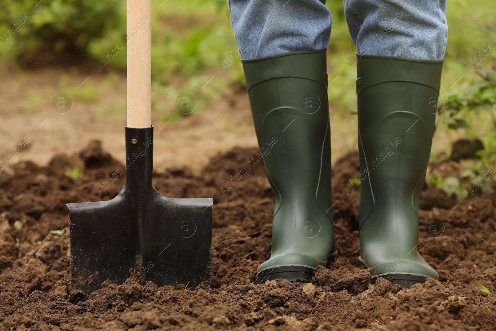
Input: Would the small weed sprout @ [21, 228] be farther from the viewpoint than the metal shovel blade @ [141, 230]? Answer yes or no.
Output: yes
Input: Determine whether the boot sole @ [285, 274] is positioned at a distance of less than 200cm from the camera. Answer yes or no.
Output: yes
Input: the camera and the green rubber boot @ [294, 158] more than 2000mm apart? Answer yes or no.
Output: no
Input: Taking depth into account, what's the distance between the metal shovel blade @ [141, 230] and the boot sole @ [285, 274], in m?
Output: 0.229m
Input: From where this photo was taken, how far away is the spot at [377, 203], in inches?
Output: 39.0in
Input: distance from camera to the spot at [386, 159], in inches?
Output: 38.5in
